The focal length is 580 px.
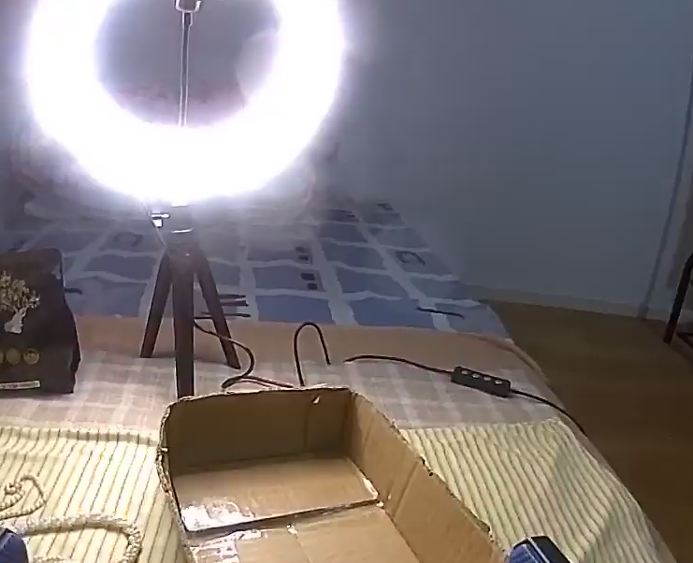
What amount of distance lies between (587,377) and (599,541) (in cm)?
125.9

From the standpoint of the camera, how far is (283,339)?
28.08 inches

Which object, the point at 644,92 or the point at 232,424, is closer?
the point at 232,424

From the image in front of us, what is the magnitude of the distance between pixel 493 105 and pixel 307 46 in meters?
1.485

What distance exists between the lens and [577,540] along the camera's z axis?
41.0 centimetres

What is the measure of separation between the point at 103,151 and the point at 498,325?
651 mm

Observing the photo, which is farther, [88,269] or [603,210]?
[603,210]

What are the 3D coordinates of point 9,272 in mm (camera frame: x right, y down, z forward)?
(-319, -17, 484)

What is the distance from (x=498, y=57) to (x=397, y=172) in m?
0.533

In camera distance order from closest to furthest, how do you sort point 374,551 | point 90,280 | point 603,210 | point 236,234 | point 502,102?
point 374,551, point 90,280, point 236,234, point 502,102, point 603,210

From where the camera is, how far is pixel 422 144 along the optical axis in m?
1.837

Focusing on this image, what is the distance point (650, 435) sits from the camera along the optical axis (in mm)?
1295

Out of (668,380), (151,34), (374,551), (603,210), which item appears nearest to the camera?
(374,551)

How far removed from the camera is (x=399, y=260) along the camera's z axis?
3.957ft

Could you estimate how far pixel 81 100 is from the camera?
460 mm

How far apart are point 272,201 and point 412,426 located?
869 mm

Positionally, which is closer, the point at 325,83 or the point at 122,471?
the point at 122,471

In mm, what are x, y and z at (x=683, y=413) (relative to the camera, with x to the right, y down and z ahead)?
(986, 336, 1427)

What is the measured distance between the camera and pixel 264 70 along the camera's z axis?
0.493 meters

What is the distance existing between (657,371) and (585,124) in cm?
86.9

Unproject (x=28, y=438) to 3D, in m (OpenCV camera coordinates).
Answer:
(-0.281, 0.134, 0.441)

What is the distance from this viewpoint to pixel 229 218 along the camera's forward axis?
132.3cm

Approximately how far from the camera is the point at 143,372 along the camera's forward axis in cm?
59.2
